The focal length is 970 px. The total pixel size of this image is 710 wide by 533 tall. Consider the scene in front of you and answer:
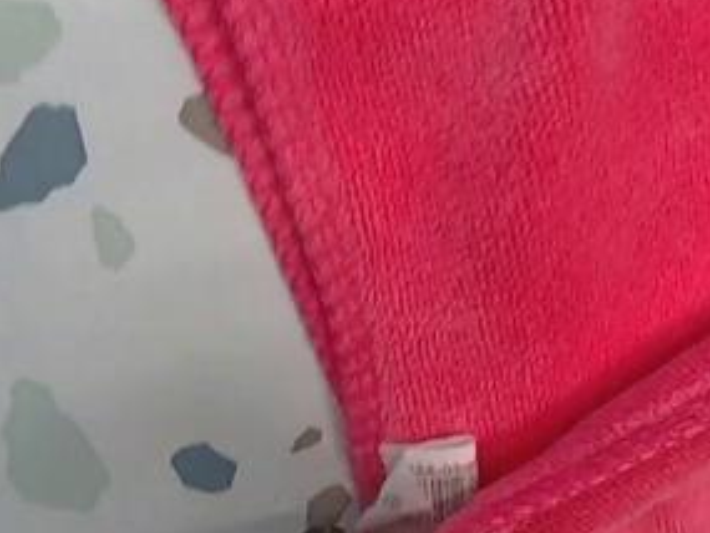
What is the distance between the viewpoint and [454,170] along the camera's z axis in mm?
140

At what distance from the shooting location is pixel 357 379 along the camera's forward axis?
0.144 metres

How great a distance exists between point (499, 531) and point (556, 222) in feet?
0.158

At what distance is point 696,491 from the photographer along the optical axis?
0.536ft

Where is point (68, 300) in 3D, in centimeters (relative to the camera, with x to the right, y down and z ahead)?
(-3.8, 0.5, 13.6)

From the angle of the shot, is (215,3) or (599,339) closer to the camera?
(215,3)

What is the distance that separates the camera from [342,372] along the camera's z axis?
0.473 feet

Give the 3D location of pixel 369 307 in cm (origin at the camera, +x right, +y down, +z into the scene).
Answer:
(0.2, 0.6, 14.2)

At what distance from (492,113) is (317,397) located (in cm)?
4.9

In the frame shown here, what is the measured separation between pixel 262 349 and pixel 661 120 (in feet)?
0.224

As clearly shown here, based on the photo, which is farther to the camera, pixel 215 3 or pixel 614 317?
pixel 614 317

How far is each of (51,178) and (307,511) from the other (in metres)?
0.062

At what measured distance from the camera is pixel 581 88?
140 mm

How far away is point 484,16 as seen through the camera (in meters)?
0.135

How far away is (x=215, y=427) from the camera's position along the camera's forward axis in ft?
0.474

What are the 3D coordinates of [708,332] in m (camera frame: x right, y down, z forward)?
(0.059, 0.011, 0.157)

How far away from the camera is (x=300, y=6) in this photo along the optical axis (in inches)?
5.11

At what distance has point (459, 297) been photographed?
0.144 meters
